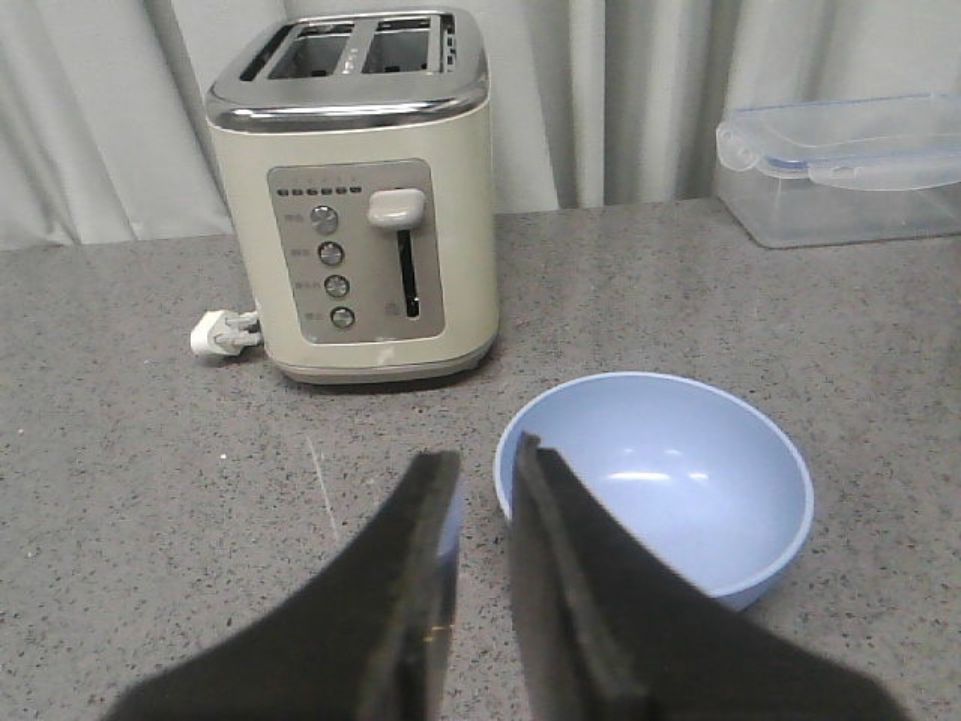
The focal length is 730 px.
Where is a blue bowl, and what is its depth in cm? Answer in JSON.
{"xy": [695, 472], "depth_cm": 37.3}
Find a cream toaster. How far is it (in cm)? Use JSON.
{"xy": [349, 120], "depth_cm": 36.0}
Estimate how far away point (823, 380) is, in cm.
45.1
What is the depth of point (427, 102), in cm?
36.4
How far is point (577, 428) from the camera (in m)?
0.38
